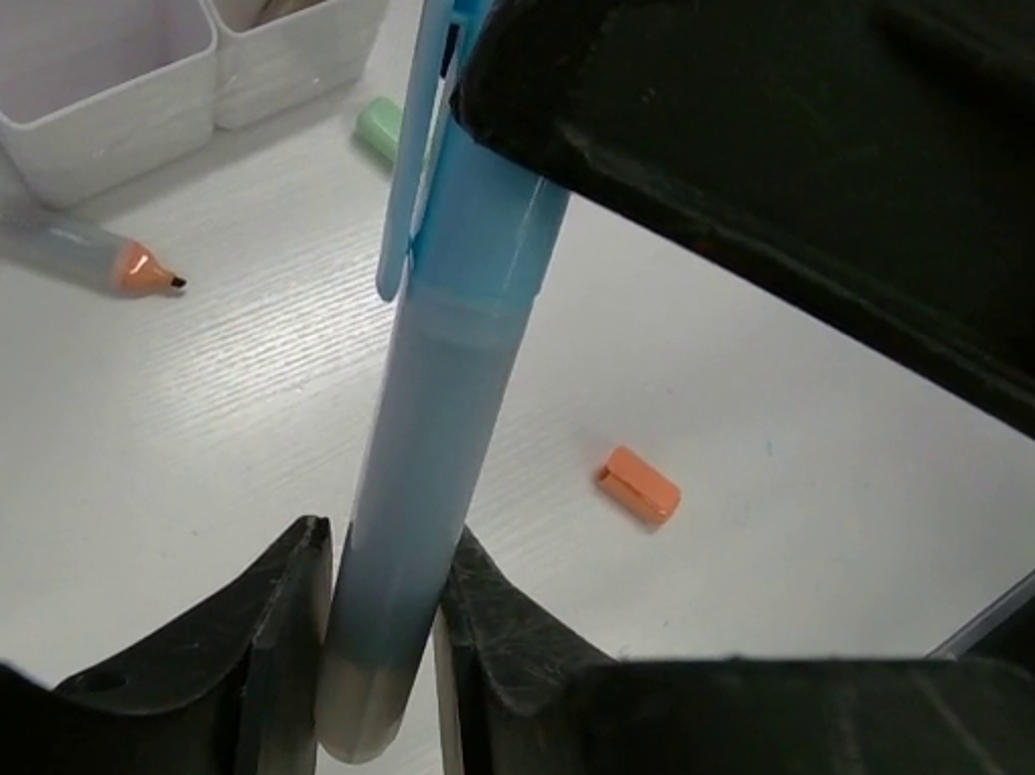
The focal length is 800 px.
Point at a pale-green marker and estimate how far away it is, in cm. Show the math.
Position in the image: (380, 118)
Edges: (374, 150), (382, 98)
Span in the image = √((382 - 374)² + (150 - 98)²) = 53 px
True span ≈ 2.6 cm
Depth = focal length × true span / span in the image = 800 × 2.6 / 53 = 39.2 cm
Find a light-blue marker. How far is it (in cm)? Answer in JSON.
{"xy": [475, 240], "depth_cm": 8.6}
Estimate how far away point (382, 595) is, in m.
0.117
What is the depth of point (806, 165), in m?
0.071
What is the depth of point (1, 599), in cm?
32.6
